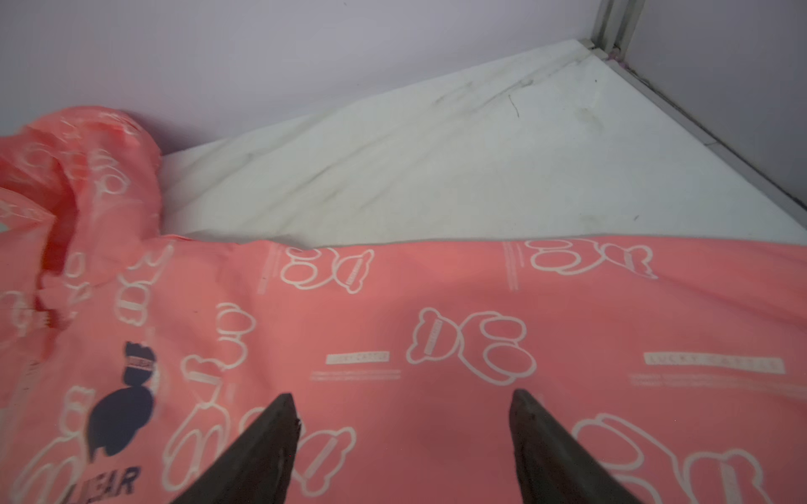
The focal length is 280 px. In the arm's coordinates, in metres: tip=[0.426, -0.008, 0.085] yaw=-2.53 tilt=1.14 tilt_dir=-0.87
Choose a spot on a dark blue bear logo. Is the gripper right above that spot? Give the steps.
Dark blue bear logo: pixel (122, 412)
Going straight down, the gripper lands at: (423, 438)
Gap right in the picture ~ -0.189 m
Gap up in the picture ~ 0.014 m
Picture right, in the arm's axes = (cos(yaw), sin(yaw)) = (cos(-2.53), sin(-2.53)) = (-0.819, -0.574)
Picture up, in the arm's axes = (-sin(yaw), cos(yaw)) = (0.574, -0.819)
Move = gap right * picture right + gap up * picture up = -0.189 * (-0.819, -0.574) + 0.014 * (0.574, -0.819) = (0.163, 0.097) m
Goal = tip + move = (0.426, -0.008) + (0.163, 0.097) = (0.589, 0.089) m
Length of the move = sqrt(0.163**2 + 0.097**2) = 0.190 m
Lined up (within 0.02 m)? 0.190 >= 0.02, so no
